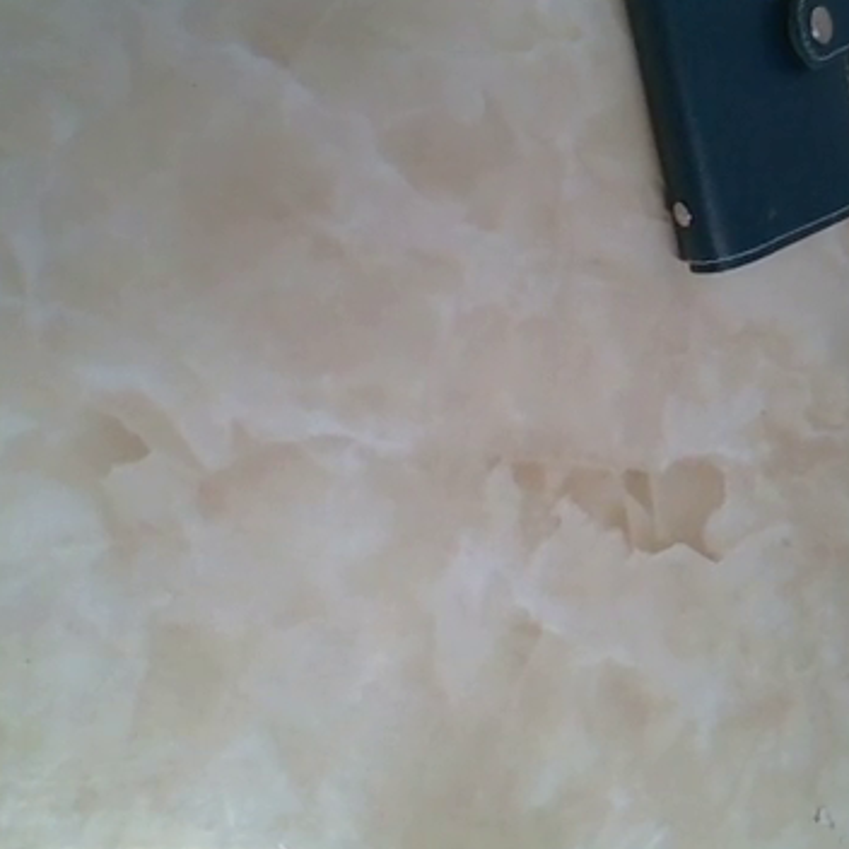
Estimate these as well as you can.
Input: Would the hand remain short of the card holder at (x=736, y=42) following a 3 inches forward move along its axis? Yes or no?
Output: Yes
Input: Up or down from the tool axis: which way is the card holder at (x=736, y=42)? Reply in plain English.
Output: For pointing at the card holder at (x=736, y=42), the required vertical shift in the tool frame is up.
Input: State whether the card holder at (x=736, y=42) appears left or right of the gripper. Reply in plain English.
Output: Relative to my fingers, the card holder at (x=736, y=42) is on my right.
